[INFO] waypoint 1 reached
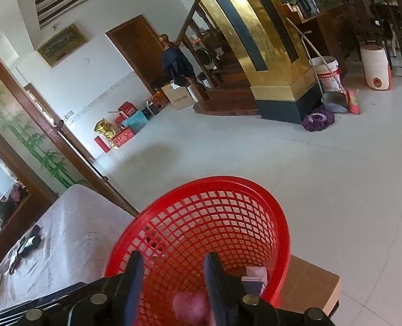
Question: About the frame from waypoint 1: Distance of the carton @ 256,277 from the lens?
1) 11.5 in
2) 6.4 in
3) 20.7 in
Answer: 1

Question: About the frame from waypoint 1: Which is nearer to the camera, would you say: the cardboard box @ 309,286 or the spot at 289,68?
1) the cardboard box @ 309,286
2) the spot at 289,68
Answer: 1

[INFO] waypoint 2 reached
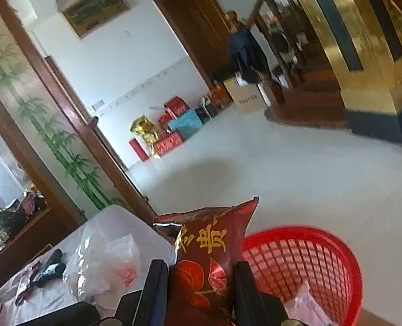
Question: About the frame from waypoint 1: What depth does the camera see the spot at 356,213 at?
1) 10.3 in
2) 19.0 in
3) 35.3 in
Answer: 3

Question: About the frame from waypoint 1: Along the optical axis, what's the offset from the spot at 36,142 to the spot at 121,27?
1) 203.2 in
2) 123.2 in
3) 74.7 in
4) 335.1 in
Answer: 2

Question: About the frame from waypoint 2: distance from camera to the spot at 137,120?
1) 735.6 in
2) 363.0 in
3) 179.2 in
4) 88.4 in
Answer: 3

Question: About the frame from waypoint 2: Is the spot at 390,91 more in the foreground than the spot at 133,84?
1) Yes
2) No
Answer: 1

